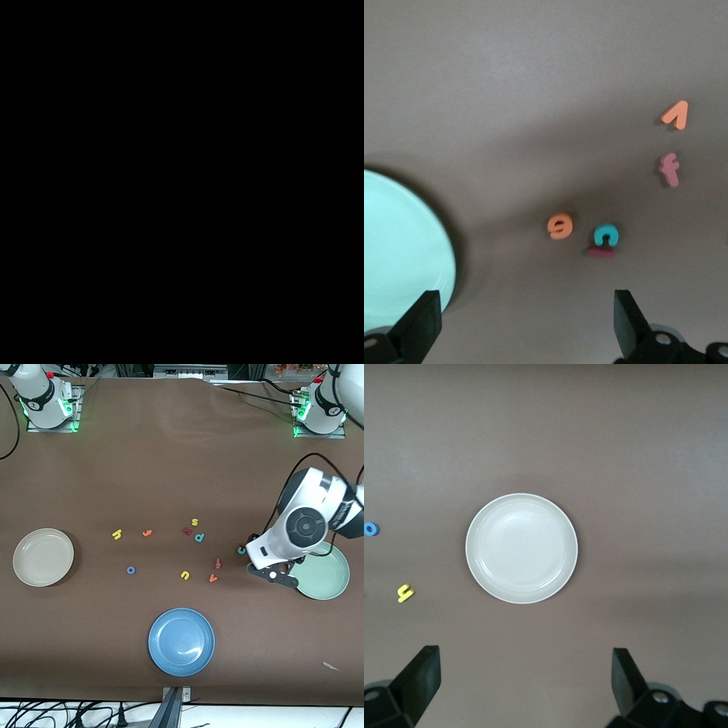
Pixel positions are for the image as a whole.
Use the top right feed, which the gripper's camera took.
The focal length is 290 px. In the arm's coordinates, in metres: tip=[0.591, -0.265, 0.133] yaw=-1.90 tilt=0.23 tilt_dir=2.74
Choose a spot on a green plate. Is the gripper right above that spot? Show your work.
Green plate: pixel (370, 250)
Spot straight below the gripper: (538, 203)
Error right in the picture ≈ -0.180 m
Error up in the picture ≈ -0.049 m
Picture right, in the arm's axes = (cos(yaw), sin(yaw)) = (cos(-1.90), sin(-1.90)) = (-0.323, -0.946)
Picture up, in the arm's axes = (-sin(yaw), cos(yaw)) = (0.946, -0.323)
Move = error right × picture right + error up × picture up = -0.180 × (-0.323, -0.946) + (-0.049) × (0.946, -0.323) = (0.012, 0.186) m
Goal = tip + move = (0.591, -0.265) + (0.012, 0.186) = (0.603, -0.079) m
Length of the move = √(0.012² + 0.186²) = 0.186 m
Lined up (within 0.02 m)? 0.186 ≥ 0.02, so no
